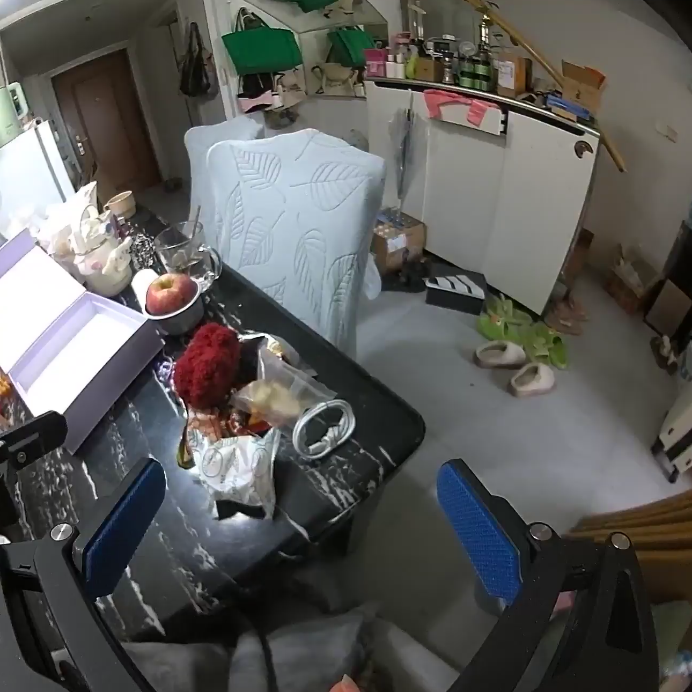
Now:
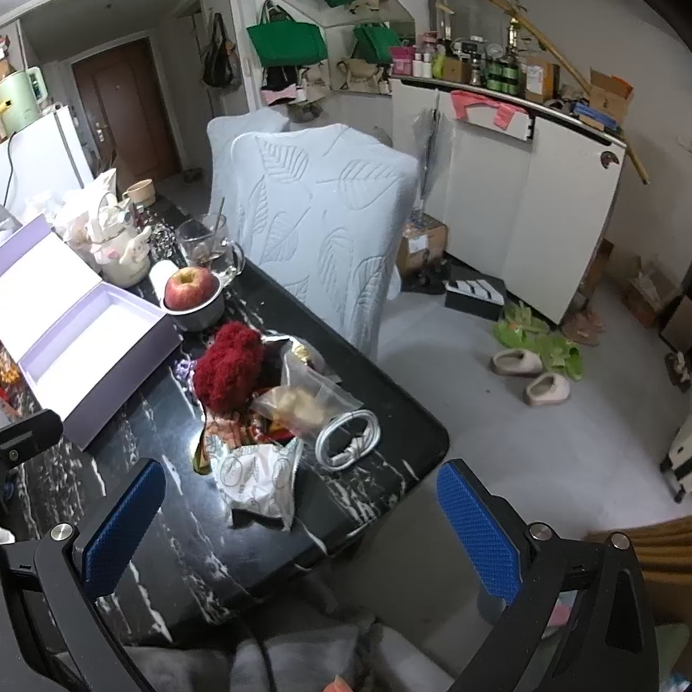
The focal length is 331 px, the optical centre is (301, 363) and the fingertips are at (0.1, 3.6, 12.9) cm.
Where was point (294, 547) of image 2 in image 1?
[278, 536]
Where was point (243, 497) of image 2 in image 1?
[224, 487]
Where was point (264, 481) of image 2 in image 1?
[244, 471]
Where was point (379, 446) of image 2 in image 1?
[355, 434]
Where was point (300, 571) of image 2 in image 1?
[285, 559]
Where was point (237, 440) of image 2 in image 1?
[218, 434]
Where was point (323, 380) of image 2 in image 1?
[297, 372]
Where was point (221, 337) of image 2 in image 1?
[199, 337]
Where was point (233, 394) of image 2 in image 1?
[211, 390]
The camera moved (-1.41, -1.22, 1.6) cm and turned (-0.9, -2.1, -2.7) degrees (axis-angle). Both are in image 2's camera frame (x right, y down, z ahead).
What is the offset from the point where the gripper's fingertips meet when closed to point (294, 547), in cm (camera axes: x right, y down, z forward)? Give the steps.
In image 1: (278, 536)
Lens distortion: too large to triangulate
Estimated depth ≈ 28.3 cm
Right of the camera ≈ -0.6 cm
Down from the camera ≈ 17.7 cm
Offset = (right, down, depth) − fingertips = (-0.6, 17.7, 28.3) − (0.1, 3.6, 12.9) = (-0.7, 14.1, 15.4) cm
Between the fingers? no
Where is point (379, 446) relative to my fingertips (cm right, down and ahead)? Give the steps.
In image 1: (355, 434)
Lens distortion: too large to triangulate
Estimated depth ≈ 34.0 cm
Right of the camera ≈ 8.4 cm
Down from the camera ≈ 8.8 cm
Offset = (right, down, depth) − fingertips = (8.4, 8.8, 34.0) − (0.1, 3.6, 12.9) = (8.3, 5.2, 21.1) cm
Between the fingers? no
